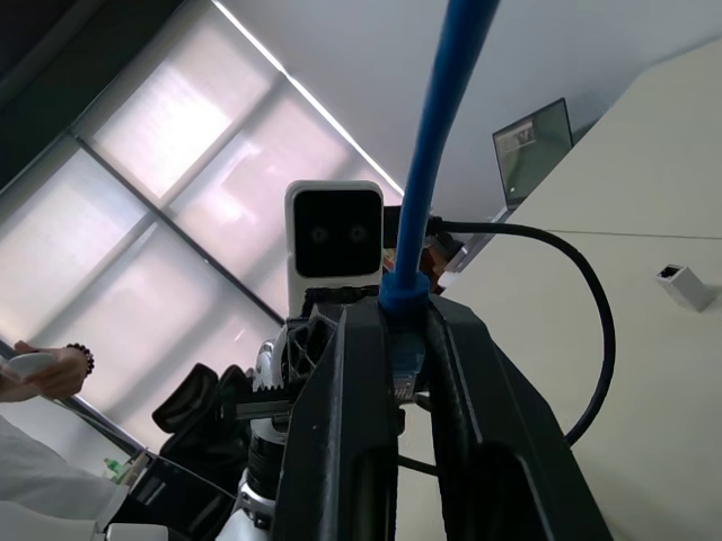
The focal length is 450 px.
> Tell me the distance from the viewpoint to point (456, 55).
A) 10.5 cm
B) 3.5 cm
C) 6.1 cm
C
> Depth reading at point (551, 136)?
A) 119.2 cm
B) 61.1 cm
A
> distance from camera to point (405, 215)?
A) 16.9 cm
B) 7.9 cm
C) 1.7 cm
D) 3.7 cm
B
